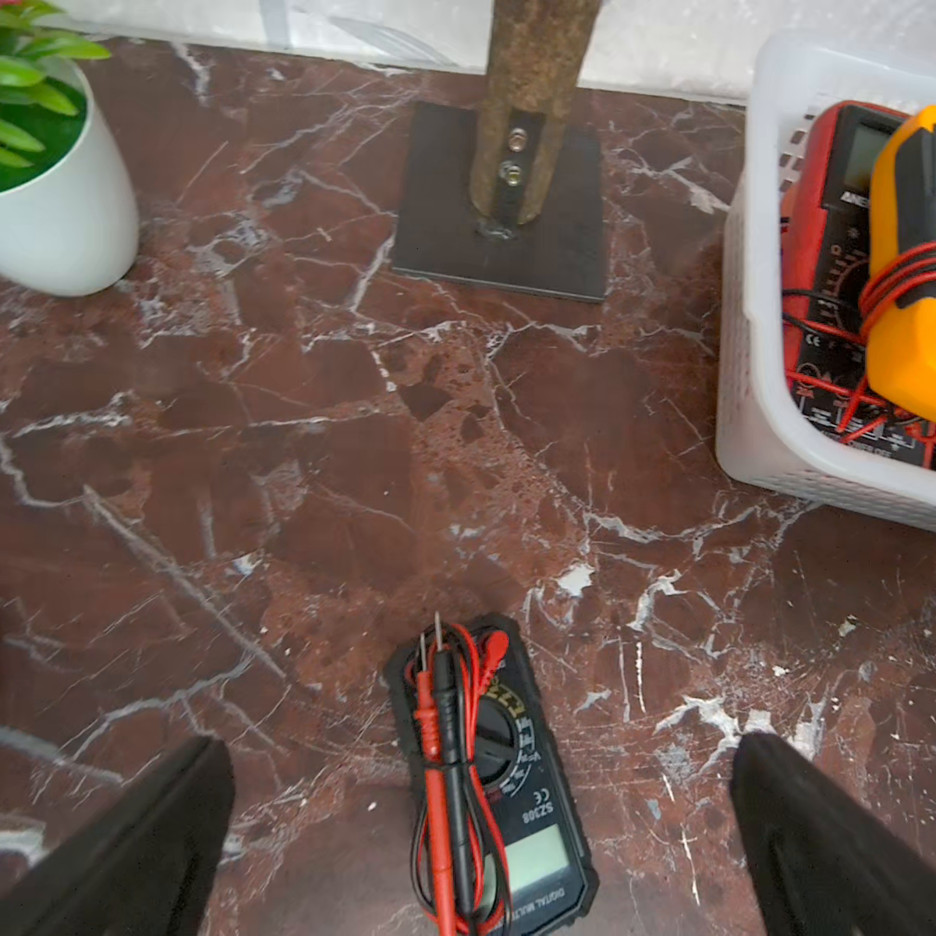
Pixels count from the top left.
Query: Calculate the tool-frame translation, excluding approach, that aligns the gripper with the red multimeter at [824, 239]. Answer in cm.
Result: Right: 17.5 cm, then up: 6.4 cm.
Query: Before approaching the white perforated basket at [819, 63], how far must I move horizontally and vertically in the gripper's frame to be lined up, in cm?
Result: Right: 20.0 cm, then up: 14.6 cm.
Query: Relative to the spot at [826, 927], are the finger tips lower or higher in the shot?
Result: Higher.
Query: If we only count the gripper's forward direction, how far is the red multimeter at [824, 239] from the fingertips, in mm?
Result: 224 mm.
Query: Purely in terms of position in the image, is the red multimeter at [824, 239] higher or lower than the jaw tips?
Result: Higher.
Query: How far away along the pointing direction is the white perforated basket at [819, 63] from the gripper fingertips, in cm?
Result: 31.2 cm.
